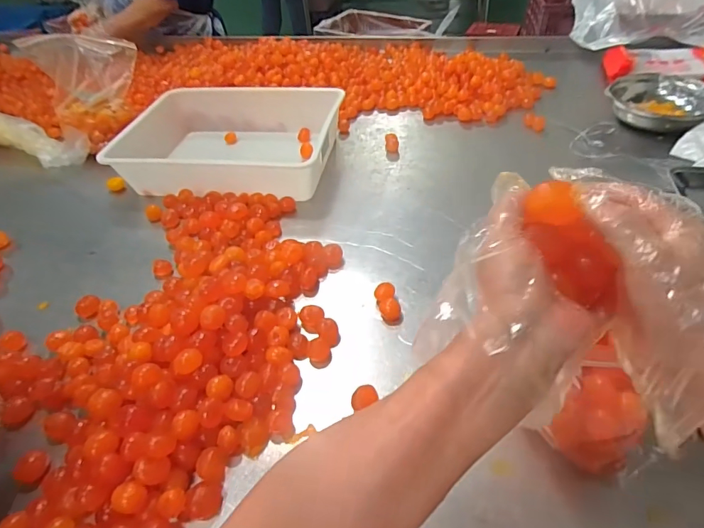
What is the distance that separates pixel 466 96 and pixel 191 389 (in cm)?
87.0

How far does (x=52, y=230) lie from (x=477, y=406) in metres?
0.81

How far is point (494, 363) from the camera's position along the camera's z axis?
0.747 ft

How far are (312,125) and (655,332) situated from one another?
2.933 ft

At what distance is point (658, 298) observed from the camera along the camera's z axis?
8.80 inches

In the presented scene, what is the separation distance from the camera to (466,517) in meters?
0.42

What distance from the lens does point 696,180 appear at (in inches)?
21.40

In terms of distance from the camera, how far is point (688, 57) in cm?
102.1

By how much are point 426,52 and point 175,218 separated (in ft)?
2.82

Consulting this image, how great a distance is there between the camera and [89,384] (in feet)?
1.82

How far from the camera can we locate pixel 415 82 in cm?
108.3

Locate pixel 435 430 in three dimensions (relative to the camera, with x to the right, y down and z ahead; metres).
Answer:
(0.046, 0.090, 0.229)

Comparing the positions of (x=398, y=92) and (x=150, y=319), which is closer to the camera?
(x=150, y=319)

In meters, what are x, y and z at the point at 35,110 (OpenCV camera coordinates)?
(-0.801, -0.389, 1.124)

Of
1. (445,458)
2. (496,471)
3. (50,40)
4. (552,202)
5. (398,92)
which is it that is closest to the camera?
(445,458)

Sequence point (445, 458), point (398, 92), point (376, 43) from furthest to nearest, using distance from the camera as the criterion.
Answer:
point (376, 43)
point (398, 92)
point (445, 458)

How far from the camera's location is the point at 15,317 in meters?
0.66

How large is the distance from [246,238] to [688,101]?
95.8cm

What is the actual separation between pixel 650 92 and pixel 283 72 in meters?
0.85

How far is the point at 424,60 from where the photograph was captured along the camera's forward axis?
1174 mm

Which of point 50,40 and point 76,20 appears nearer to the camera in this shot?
point 50,40

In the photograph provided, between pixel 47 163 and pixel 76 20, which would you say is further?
pixel 76 20

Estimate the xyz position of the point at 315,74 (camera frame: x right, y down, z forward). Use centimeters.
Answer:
(-9.1, -48.9, 111.8)
